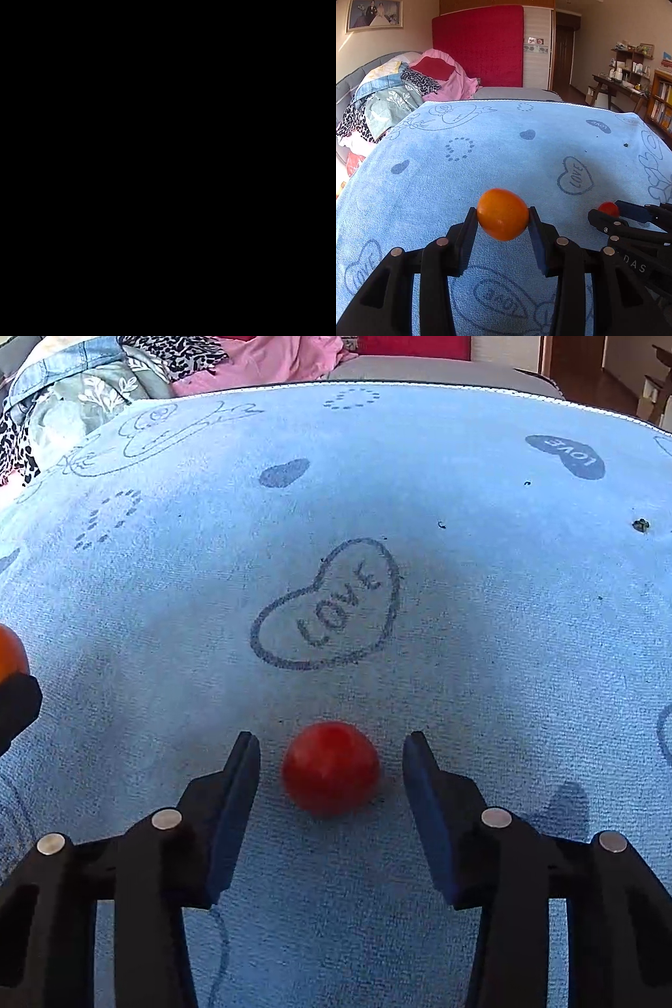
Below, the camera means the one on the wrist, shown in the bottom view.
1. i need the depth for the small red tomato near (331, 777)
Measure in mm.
110 millimetres
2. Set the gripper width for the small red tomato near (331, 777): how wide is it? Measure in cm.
3.0 centimetres
